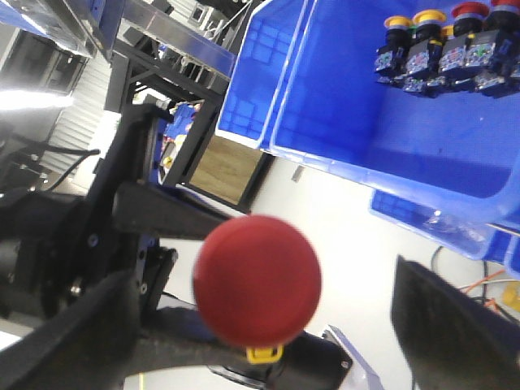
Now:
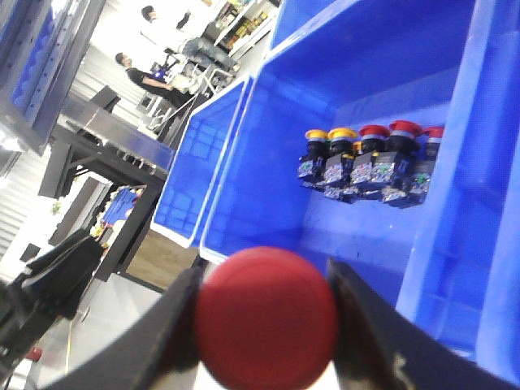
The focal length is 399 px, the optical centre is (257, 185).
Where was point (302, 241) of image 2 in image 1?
[375, 141]
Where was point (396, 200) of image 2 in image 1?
[492, 87]
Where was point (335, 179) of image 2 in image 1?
[419, 69]
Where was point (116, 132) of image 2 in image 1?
[176, 36]
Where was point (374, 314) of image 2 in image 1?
on the gripper
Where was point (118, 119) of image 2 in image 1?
[177, 22]
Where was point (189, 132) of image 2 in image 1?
[250, 34]
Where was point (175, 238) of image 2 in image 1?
[241, 140]
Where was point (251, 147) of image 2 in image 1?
[323, 40]
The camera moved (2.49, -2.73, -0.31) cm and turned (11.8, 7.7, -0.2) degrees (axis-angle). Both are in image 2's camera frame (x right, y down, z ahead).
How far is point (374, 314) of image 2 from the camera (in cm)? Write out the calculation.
Match in image 1: it moves with the camera, so can't triangulate
Depth by eye ≈ 8.3 cm
